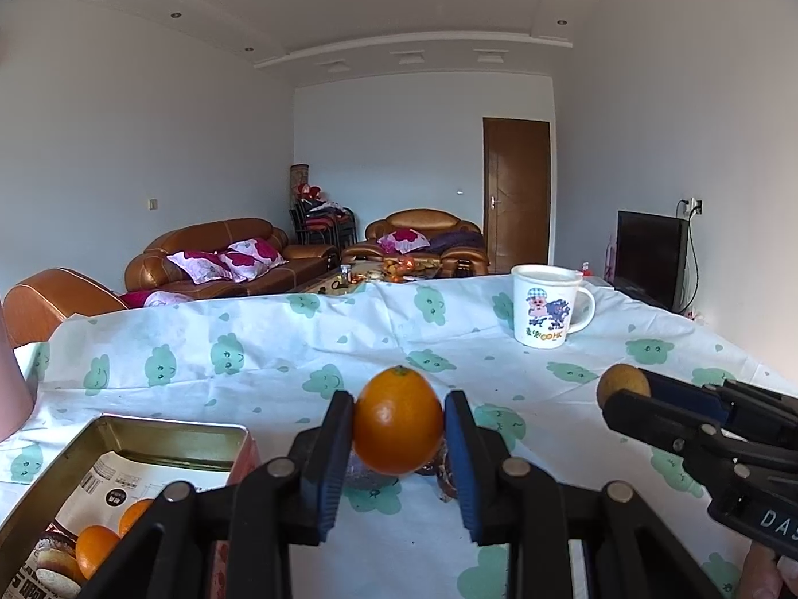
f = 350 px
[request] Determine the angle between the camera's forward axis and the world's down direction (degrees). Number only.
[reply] 74
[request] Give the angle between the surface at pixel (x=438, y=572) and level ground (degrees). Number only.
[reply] 0
